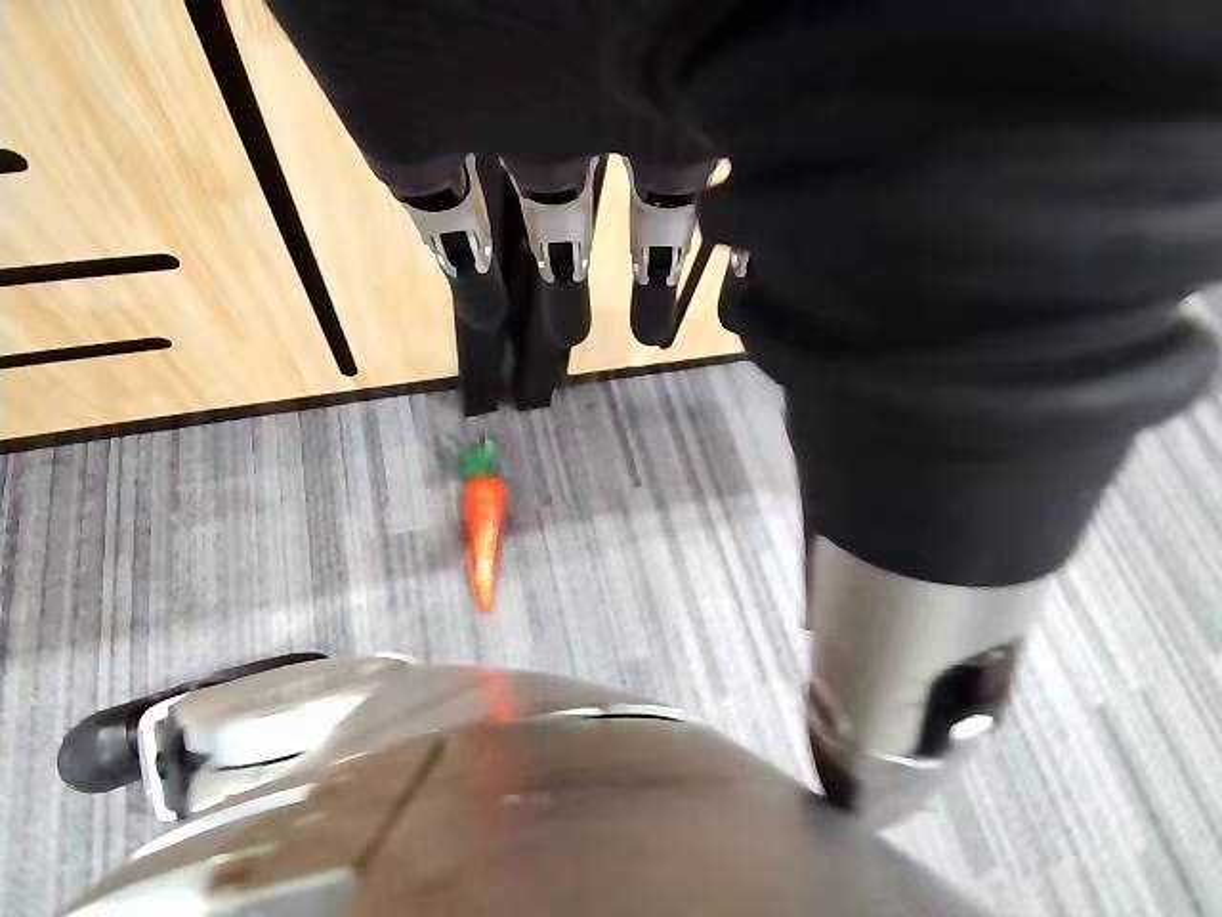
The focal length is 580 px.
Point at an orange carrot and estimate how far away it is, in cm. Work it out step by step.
Pixel: (485, 495)
Endpoints: (481, 440), (490, 610)
Size in the image = sqrt((490 - 481)^2 + (610 - 440)^2) = 170 px
Real size: about 20.3 cm
Depth = focal length * real size / size in the image = 580 * 20.3 / 170 = 69.3 cm
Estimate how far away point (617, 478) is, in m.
0.728
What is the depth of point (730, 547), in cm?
71.8
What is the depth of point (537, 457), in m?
0.721
